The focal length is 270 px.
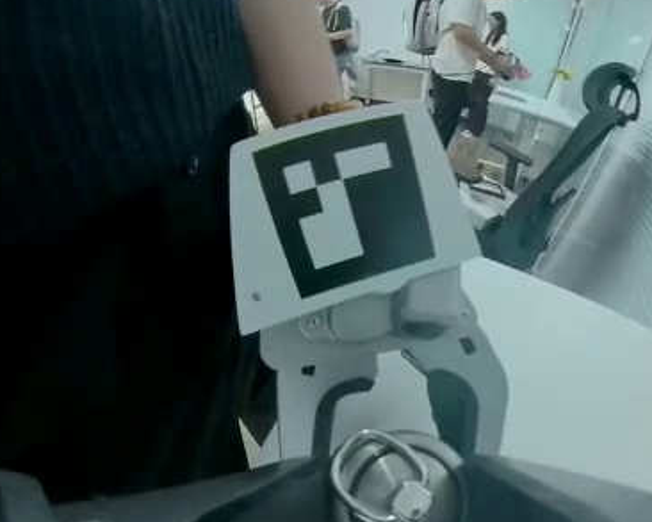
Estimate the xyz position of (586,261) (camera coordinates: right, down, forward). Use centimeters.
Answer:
(104.5, -6.3, 78.6)

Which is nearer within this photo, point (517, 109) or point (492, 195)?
point (492, 195)

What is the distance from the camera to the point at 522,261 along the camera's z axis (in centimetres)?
81.7

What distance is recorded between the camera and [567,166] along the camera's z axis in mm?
591

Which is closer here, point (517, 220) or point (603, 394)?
point (603, 394)

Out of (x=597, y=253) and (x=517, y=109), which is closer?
(x=597, y=253)

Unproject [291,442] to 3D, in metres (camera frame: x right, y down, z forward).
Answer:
(-0.020, 0.079, 0.105)

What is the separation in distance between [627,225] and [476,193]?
1.890ft

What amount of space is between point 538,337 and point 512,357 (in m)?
0.05

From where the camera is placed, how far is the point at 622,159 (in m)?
0.66

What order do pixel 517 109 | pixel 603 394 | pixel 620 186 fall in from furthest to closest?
pixel 517 109 > pixel 620 186 > pixel 603 394

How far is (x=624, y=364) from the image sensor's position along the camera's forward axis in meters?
0.19

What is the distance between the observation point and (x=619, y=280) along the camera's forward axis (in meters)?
0.53

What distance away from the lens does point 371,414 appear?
8.90 inches

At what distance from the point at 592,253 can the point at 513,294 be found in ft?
3.02

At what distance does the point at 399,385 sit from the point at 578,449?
0.666 feet

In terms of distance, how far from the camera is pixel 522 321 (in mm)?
266

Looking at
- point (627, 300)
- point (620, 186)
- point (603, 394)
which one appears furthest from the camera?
point (620, 186)

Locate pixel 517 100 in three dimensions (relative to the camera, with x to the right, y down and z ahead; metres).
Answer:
(1.104, -1.093, 1.363)

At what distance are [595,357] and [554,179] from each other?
2.166 ft

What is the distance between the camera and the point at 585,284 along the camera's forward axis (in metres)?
0.75

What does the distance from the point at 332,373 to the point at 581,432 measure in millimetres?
281

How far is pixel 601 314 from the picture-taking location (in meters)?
0.25
